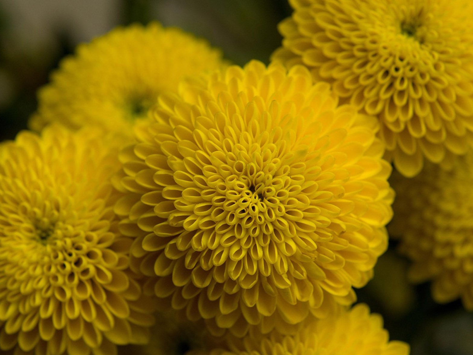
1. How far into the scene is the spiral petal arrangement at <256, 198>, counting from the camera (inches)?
Roughly 4.8 in.
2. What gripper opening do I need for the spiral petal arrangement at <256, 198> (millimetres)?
Roughly 43 mm.
